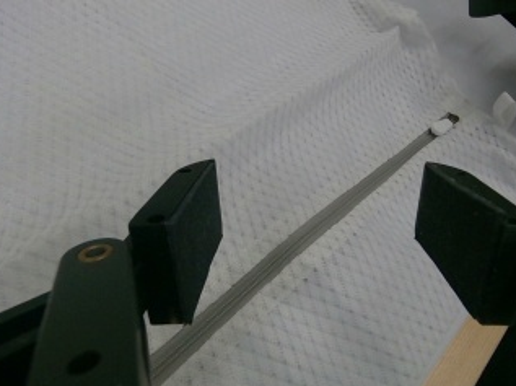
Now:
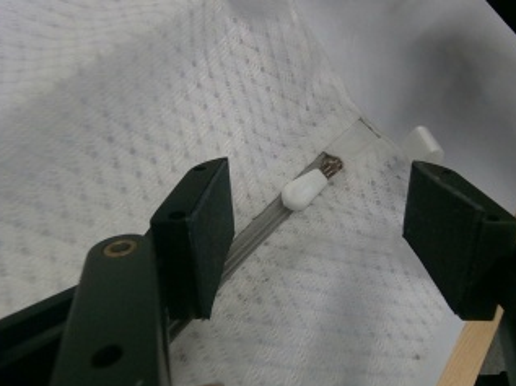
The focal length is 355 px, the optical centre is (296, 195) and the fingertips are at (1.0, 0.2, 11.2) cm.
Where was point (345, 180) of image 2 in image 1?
[461, 126]
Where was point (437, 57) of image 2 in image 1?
[506, 80]
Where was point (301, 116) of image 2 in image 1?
[435, 95]
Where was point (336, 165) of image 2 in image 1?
[455, 119]
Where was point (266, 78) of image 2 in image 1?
[417, 76]
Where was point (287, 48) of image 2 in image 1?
[429, 61]
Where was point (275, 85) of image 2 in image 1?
[422, 79]
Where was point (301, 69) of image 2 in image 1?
[436, 72]
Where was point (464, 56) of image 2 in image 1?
out of view
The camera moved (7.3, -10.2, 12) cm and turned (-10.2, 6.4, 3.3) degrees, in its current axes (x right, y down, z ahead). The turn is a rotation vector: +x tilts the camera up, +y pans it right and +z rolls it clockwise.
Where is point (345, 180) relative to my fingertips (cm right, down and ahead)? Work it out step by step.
Match in image 1: (461, 126)
Lens distortion: small
Without the rotation = (461, 126) rotated by (10.2, -6.4, -3.3) degrees = (416, 53)
Parallax in y = 53 - 180 = -127 px
Pixels from centre = 53 - 195 = -142 px
Depth = (focal length · move down - pixels from centre · move ahead) / parallax = (355 · (-10.2) - (-142) · 12) / (-127) = (-3621 - (-1704)) / (-127) = -1917 / (-127) = 15.1 cm
Right of the camera = (x - centre x) · depth / focal length = (345 - 296) · 15.1 / 355 = 2.1 cm
Down from the camera = (y - centre y) · depth / focal length = (180 - 195) · 15.1 / 355 = -0.6 cm
From the fingertips = (right, down, depth) - fingertips = (2.1, -0.6, 15.1) - (1.0, 0.2, 11.2) = (1.1, -0.8, 3.9) cm
Between the fingers? no
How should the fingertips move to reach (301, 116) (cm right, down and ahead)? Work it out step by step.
Match in image 1: (435, 95)
Lens distortion: small
Without the rotation = (435, 95) rotated by (10.2, -6.4, -3.3) degrees = (391, 20)
Parallax in y = 20 - 116 = -96 px
Pixels from centre = 20 - 195 = -175 px
Depth = (focal length · move down - pixels from centre · move ahead) / parallax = (355 · (-10.2) - (-175) · 12) / (-96) = (-3621 - (-2100)) / (-96) = -1521 / (-96) = 15.8 cm
Right of the camera = (x - centre x) · depth / focal length = (301 - 296) · 15.8 / 355 = 0.2 cm
Down from the camera = (y - centre y) · depth / focal length = (116 - 195) · 15.8 / 355 = -3.5 cm
From the fingertips = (right, down, depth) - fingertips = (0.2, -3.5, 15.8) - (1.0, 0.2, 11.2) = (-0.8, -3.7, 4.6) cm
Between the fingers? no
